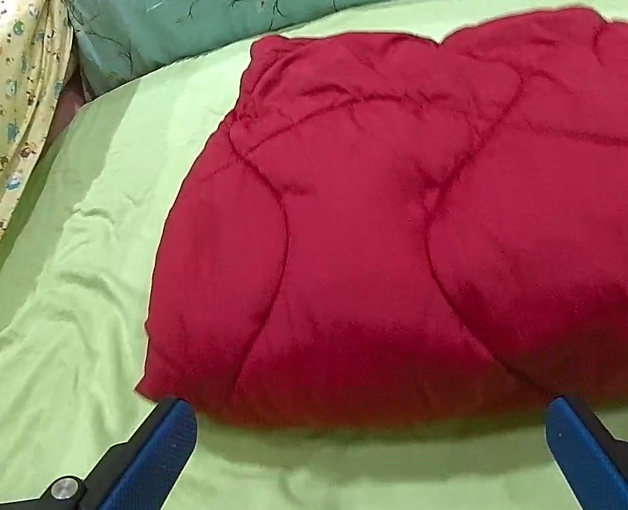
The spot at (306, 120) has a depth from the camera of 0.23 metres.
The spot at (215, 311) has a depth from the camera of 0.17 metres.
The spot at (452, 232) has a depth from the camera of 0.16 metres.
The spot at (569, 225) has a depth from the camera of 0.13 metres.
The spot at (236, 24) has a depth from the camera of 0.58 metres.
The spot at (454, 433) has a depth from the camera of 0.18 metres.
